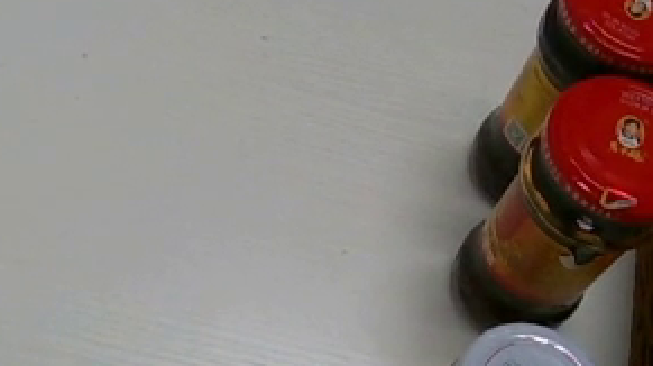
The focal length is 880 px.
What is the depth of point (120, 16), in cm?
51.0
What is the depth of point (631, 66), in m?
0.367
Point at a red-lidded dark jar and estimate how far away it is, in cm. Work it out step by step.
Location: (618, 162)
Edges: (523, 159), (618, 254)
Span in the image = sqrt((618 - 523)^2 + (254 - 159)^2) = 134 px
True span ≈ 5.4 cm
Depth = focal length * true span / span in the image = 880 * 5.4 / 134 = 35.5 cm
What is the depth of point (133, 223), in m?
0.457
